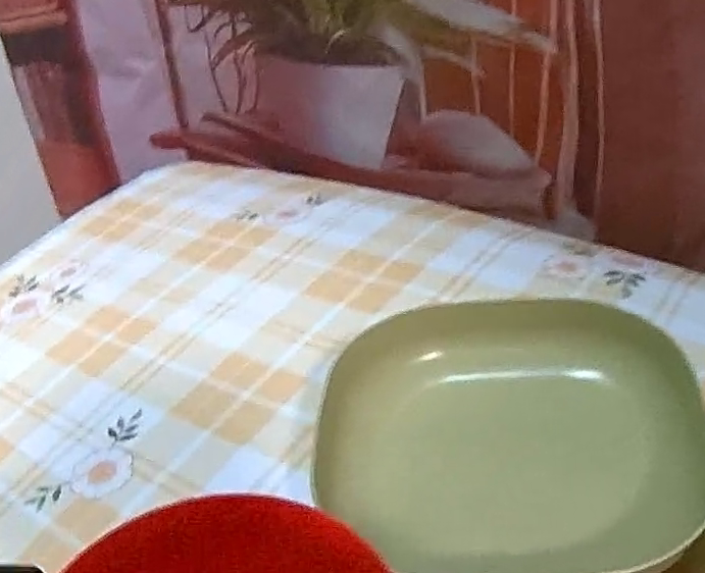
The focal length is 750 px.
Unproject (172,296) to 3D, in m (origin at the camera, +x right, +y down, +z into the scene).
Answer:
(-0.106, 0.004, 0.446)

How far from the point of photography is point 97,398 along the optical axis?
37.5 cm

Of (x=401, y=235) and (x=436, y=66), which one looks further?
(x=436, y=66)

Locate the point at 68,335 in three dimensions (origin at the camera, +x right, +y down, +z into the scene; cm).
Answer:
(-16.6, 2.5, 42.8)

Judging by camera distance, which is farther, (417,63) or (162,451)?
(417,63)

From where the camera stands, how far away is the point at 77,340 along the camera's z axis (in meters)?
0.422

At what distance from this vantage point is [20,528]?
0.311 m

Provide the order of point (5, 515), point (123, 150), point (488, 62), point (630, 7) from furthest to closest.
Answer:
point (123, 150)
point (488, 62)
point (630, 7)
point (5, 515)

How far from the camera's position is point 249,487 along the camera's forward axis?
309 millimetres

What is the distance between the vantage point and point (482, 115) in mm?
537

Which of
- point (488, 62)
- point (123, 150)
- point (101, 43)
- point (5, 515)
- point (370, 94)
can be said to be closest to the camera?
point (5, 515)

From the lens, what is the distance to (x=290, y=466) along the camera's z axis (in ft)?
1.042

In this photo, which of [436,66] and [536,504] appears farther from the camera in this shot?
[436,66]

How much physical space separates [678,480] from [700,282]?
6.47 inches

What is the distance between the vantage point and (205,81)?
69.4cm

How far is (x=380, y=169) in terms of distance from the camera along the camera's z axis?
617mm

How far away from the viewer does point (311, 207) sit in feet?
1.692

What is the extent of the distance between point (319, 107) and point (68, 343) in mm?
301

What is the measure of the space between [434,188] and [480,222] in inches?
4.94

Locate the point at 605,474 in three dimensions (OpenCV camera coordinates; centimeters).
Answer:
(10.1, 7.3, 28.5)

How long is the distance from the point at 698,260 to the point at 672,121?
0.330ft

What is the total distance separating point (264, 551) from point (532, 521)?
11.2 cm

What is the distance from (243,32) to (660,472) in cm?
50.5
